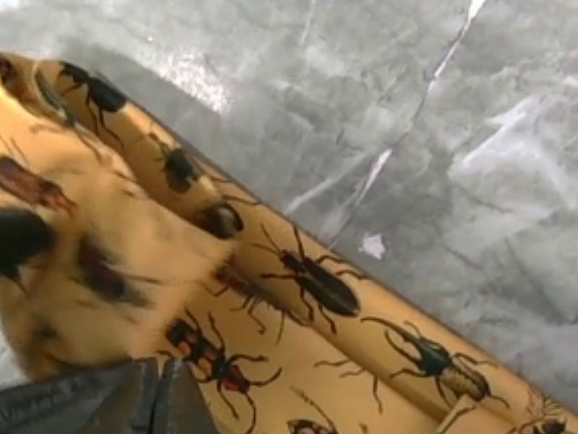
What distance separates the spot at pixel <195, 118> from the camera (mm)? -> 200 millimetres
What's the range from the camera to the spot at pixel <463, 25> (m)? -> 0.170 metres
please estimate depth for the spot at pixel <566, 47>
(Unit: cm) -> 16.3 centimetres
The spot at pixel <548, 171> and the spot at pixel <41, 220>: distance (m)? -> 0.109 metres
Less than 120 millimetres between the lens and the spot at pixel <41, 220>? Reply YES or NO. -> NO
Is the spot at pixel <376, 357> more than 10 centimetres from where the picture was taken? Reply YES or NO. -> YES
